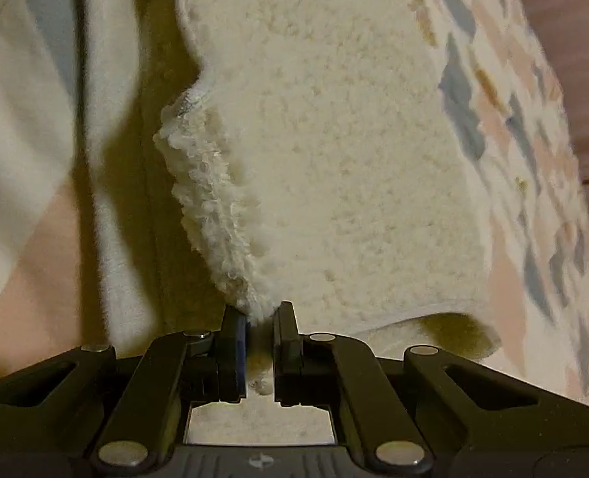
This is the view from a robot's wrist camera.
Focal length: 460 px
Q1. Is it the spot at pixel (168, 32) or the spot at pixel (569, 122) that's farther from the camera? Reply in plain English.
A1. Comparing how far the spot at pixel (168, 32) and the spot at pixel (569, 122) are from the camera, the farther is the spot at pixel (569, 122).

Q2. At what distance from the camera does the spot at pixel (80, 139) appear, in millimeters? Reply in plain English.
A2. The depth of the spot at pixel (80, 139) is 157 mm.

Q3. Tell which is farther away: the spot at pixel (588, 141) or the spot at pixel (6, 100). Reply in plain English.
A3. Comparing the spot at pixel (588, 141) with the spot at pixel (6, 100), the object at greater depth is the spot at pixel (588, 141).

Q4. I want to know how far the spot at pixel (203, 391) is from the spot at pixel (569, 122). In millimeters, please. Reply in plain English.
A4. The straight-line distance between the spot at pixel (203, 391) and the spot at pixel (569, 122) is 2054 mm.

